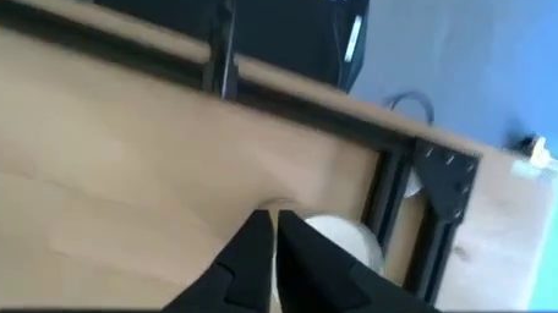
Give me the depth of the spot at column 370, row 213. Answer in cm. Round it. 34
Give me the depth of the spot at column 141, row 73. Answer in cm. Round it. 30
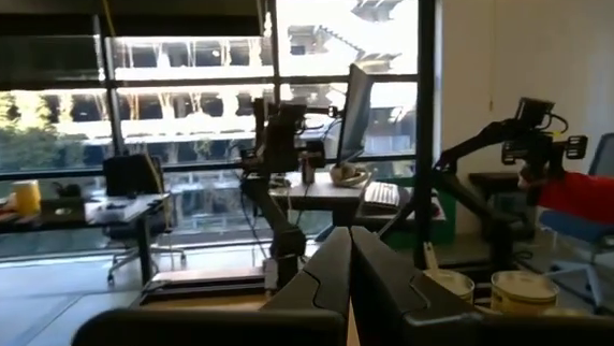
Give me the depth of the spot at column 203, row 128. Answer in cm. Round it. 337
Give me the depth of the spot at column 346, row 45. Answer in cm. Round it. 335
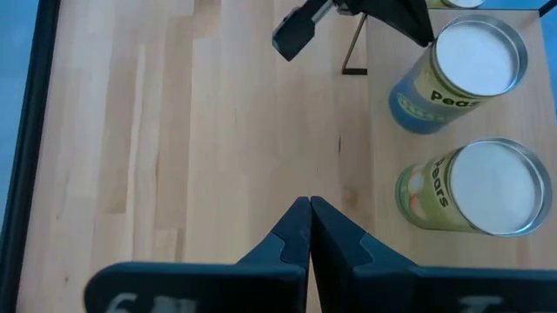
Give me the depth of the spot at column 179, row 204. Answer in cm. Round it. 43
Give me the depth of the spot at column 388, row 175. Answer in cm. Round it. 29
